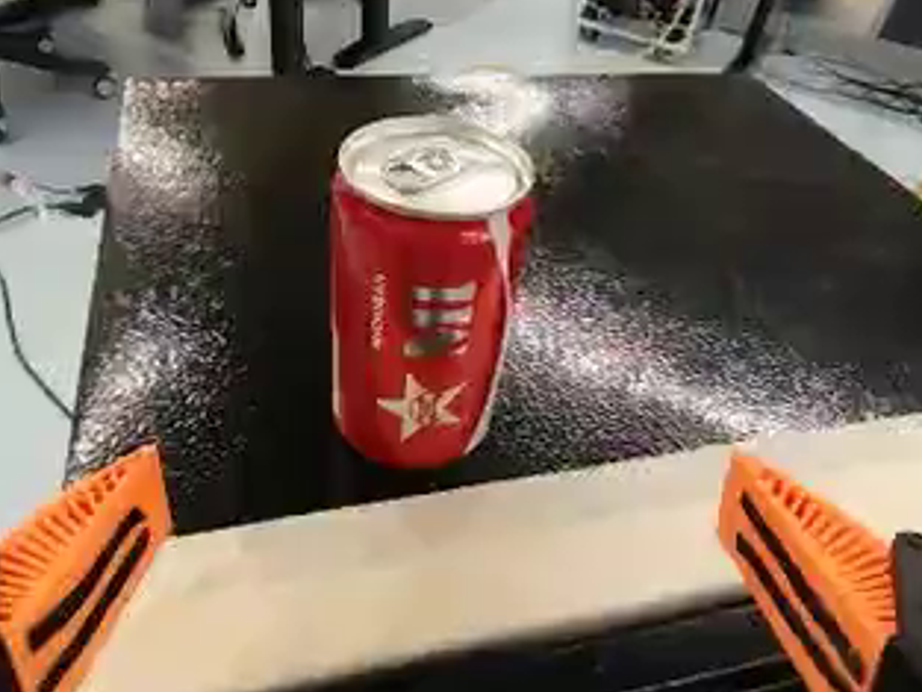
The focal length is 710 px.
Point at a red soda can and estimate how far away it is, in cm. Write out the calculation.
Position in the image: (428, 307)
Opposite edges: (332, 286), (514, 299)
Apparent span = sqrt((514 - 332)^2 + (299 - 286)^2) = 182 px
Physical span: about 5.5 cm
Depth = focal length * physical span / apparent span = 710 * 5.5 / 182 = 21.5 cm
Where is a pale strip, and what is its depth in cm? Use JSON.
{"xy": [458, 572], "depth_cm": 21.4}
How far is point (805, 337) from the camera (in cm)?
32.0
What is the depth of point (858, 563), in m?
0.135
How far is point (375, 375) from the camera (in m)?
0.223
